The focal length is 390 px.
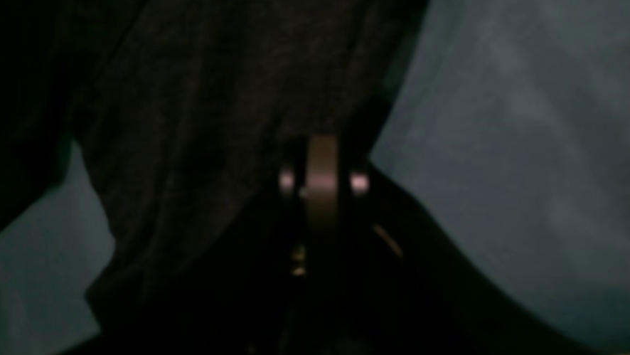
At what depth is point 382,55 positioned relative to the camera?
0.456 ft

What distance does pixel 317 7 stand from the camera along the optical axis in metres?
0.150

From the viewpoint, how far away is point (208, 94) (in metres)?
0.177

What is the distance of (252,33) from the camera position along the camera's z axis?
0.552ft

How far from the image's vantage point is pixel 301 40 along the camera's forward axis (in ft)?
0.506

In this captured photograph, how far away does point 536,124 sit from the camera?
0.382ft

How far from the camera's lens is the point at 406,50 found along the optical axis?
136 millimetres

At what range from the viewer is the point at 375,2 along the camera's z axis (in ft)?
0.449

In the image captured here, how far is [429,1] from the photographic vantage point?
0.429ft
